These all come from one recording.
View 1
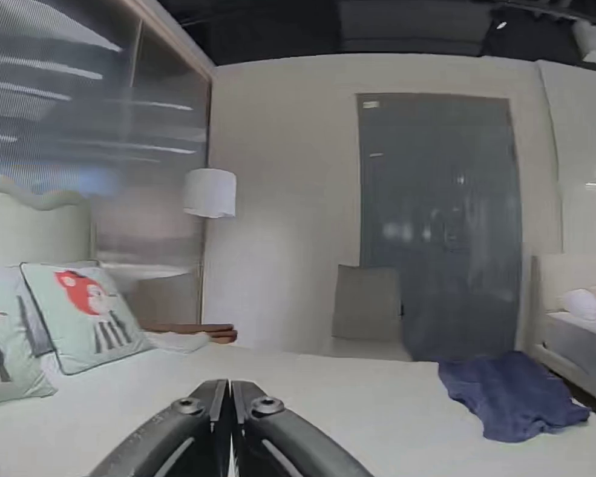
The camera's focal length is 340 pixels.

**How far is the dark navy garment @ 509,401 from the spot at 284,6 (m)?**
3.72 metres

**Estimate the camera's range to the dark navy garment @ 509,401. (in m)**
0.74 metres

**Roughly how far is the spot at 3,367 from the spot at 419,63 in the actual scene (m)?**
3.49 metres

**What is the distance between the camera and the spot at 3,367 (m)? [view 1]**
0.54 metres

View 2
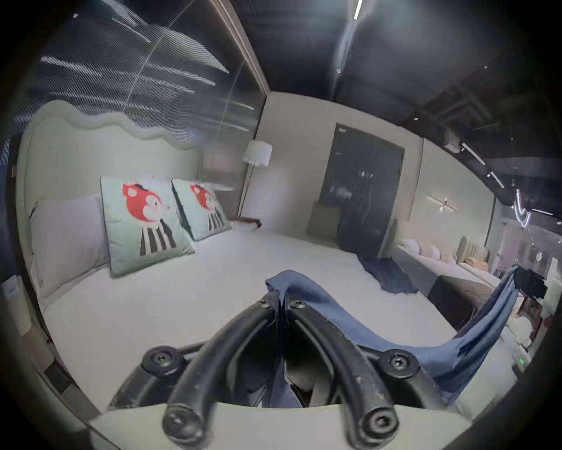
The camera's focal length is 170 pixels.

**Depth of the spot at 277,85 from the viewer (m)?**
2.56 metres

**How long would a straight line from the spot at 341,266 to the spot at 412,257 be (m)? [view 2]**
1.88 metres

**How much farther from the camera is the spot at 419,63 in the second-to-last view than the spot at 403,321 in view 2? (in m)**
2.33 metres

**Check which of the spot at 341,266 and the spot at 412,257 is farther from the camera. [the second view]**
the spot at 412,257

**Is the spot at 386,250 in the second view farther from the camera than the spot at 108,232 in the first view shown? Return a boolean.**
true

